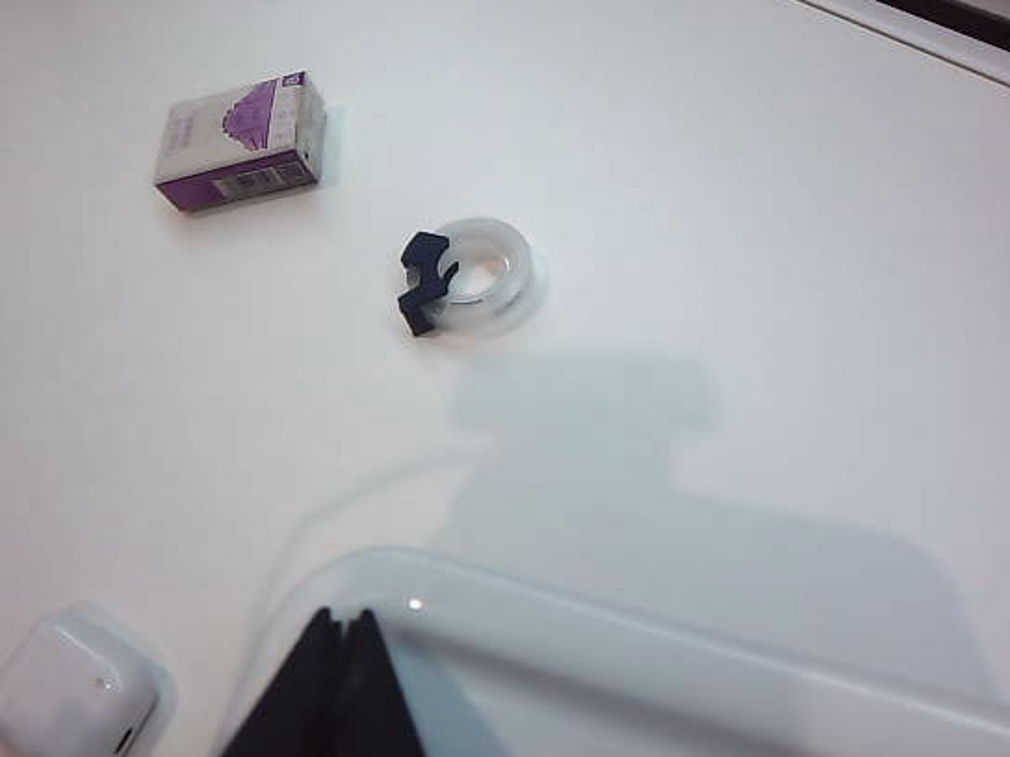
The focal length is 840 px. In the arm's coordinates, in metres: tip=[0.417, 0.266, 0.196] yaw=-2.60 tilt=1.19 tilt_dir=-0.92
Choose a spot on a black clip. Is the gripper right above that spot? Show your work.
Black clip: pixel (426, 247)
Where the gripper would land: below the picture
Offset right in the picture ≈ -0.037 m
Offset up in the picture ≈ 0.191 m
Picture right, in the arm's axes = (cos(yaw), sin(yaw)) = (cos(-2.60), sin(-2.60)) = (-0.857, -0.516)
Picture up, in the arm's axes = (-sin(yaw), cos(yaw)) = (0.516, -0.857)
Move = offset right · picture right + offset up · picture up = -0.037 · (-0.857, -0.516) + 0.191 · (0.516, -0.857) = (0.130, -0.145) m
Goal = tip + move = (0.417, 0.266) + (0.130, -0.145) = (0.547, 0.121) m
Length of the move = √(0.130² + (-0.145)²) = 0.195 m
Lined up (within 0.02 m)? 0.195 ≥ 0.02, so no
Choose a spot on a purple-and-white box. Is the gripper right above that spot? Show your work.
Purple-and-white box: pixel (240, 143)
Where the gripper would land: below the picture
Offset right in the picture ≈ -0.125 m
Offset up in the picture ≈ 0.268 m
Picture right, in the arm's axes = (cos(yaw), sin(yaw)) = (cos(-2.60), sin(-2.60)) = (-0.857, -0.516)
Picture up, in the arm's axes = (-sin(yaw), cos(yaw)) = (0.516, -0.857)
Move = offset right · picture right + offset up · picture up = -0.125 · (-0.857, -0.516) + 0.268 · (0.516, -0.857) = (0.245, -0.165) m
Goal = tip + move = (0.417, 0.266) + (0.245, -0.165) = (0.662, 0.101) m
Length of the move = √(0.245² + (-0.165)²) = 0.295 m
Lined up (within 0.02 m)? 0.295 ≥ 0.02, so no
